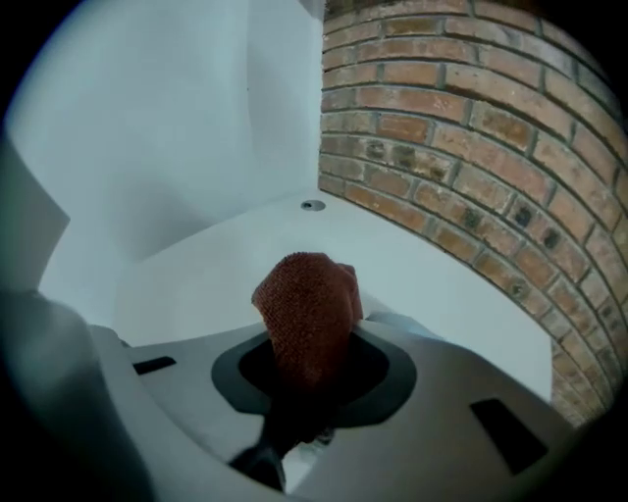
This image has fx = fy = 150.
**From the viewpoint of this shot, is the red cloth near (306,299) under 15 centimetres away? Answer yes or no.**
Yes

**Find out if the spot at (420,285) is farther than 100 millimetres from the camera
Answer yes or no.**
Yes

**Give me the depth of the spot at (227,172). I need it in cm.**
30.5 centimetres

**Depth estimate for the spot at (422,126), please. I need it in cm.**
20.0 centimetres

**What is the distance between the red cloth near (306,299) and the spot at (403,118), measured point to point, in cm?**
36.4 centimetres

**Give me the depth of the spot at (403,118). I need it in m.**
0.215 metres

